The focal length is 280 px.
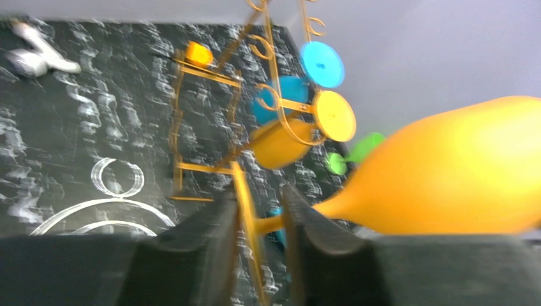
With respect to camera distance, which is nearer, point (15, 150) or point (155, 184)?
point (15, 150)

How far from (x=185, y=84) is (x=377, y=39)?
0.554 meters

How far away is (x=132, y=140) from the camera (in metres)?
0.548

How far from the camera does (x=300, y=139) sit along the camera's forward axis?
0.415 m

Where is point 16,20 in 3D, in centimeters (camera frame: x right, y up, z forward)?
(-44.5, 24.2, 48.7)

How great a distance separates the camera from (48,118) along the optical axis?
0.474 metres

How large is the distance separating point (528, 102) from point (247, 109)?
2.132 feet

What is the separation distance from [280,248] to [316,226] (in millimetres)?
624

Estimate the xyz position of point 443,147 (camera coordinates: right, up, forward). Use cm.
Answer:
(8.7, 0.4, 13.3)

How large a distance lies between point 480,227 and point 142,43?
698 millimetres

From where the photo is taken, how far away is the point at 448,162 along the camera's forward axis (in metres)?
0.130

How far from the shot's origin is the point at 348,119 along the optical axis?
402 millimetres

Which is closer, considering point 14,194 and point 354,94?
point 14,194

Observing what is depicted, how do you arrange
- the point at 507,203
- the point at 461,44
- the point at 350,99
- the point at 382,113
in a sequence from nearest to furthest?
the point at 507,203
the point at 461,44
the point at 382,113
the point at 350,99

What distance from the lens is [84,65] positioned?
0.539 meters

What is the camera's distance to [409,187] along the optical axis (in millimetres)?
135

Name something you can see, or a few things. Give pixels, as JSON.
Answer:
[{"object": "orange wine glass", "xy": [459, 172]}, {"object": "blue glass", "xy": [322, 64]}, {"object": "yellow glass", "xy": [277, 145]}]

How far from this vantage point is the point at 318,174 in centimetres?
83.9
